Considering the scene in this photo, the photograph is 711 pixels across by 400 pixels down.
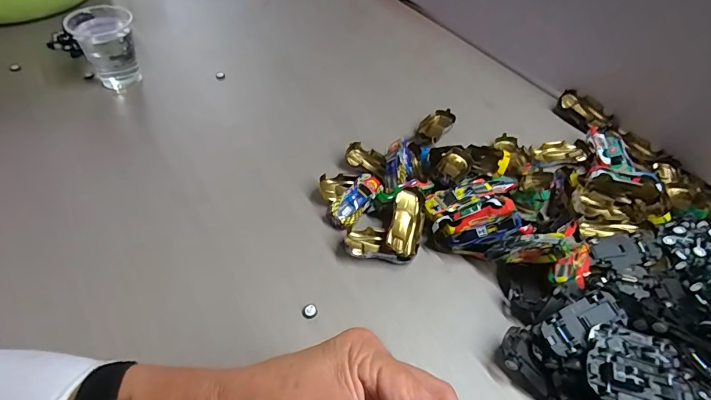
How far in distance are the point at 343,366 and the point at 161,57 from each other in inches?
19.68

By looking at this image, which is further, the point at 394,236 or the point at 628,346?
the point at 394,236

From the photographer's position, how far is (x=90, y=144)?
457 mm

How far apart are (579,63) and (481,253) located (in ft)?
3.33

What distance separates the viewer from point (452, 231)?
361 mm

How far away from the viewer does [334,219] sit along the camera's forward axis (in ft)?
1.24

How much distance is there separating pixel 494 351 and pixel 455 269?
0.07 metres

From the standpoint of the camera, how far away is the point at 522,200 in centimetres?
39.2

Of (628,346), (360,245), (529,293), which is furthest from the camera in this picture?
(360,245)

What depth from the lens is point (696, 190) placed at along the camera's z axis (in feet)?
1.41

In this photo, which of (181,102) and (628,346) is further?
(181,102)

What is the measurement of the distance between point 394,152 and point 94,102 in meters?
0.36

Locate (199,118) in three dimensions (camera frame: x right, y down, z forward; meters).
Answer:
(-0.177, -0.092, 0.476)

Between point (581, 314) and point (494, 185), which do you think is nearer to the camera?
point (581, 314)

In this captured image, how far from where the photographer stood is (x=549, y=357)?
0.973 feet

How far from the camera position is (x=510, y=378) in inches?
12.26

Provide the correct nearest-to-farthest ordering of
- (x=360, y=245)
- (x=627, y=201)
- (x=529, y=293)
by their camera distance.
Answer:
1. (x=529, y=293)
2. (x=360, y=245)
3. (x=627, y=201)

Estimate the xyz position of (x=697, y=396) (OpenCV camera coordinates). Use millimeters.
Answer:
(214, 123, 263)

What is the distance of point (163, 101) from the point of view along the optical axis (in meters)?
0.49

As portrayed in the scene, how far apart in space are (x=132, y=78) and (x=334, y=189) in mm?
302

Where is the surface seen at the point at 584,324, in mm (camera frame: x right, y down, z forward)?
(163, 89, 300)

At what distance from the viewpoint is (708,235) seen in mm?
378

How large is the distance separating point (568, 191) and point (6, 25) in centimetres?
72.4
